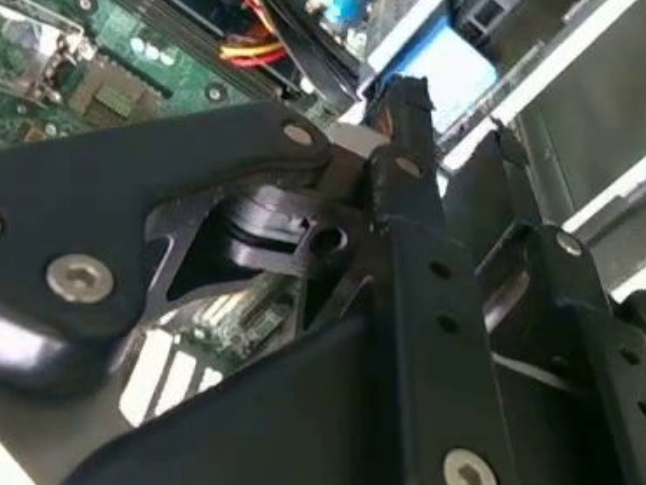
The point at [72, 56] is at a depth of 36 centimeters.
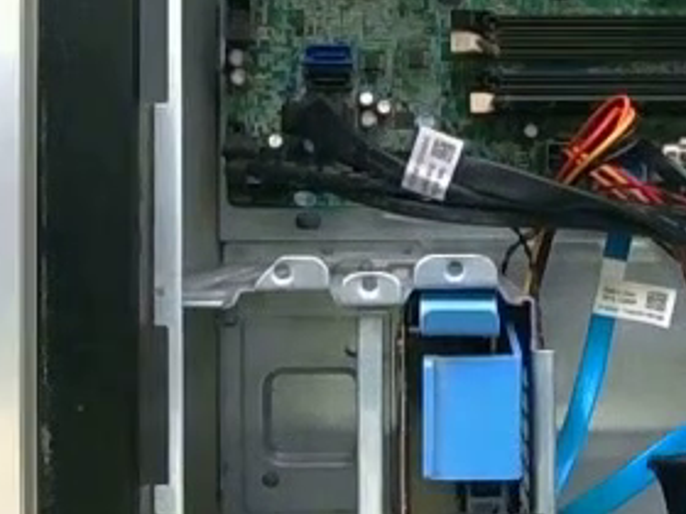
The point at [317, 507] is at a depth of 37 centimeters.
